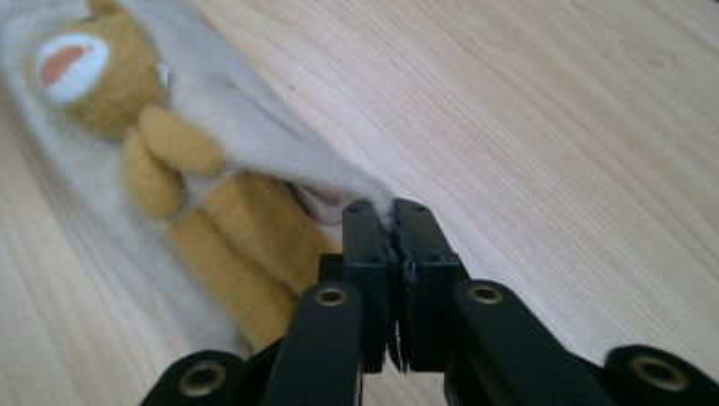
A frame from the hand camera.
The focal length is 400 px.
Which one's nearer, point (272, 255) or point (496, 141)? point (272, 255)
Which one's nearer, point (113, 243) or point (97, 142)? point (97, 142)
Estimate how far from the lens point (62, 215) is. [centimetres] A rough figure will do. 18
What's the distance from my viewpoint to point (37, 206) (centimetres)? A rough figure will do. 18
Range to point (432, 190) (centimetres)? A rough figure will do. 20
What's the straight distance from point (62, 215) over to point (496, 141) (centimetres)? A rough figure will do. 21
